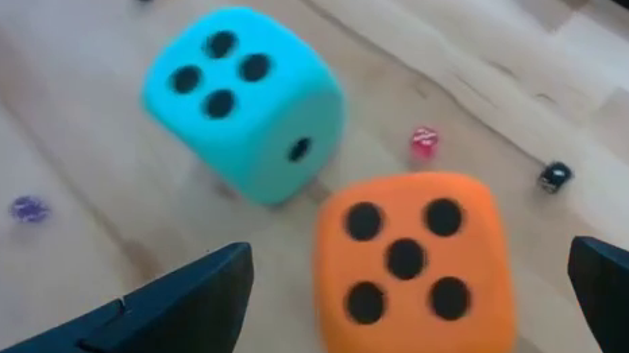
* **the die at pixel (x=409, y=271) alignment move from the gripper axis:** 0.1 cm right, 3.5 cm down.
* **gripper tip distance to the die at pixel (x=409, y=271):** 6.5 cm.
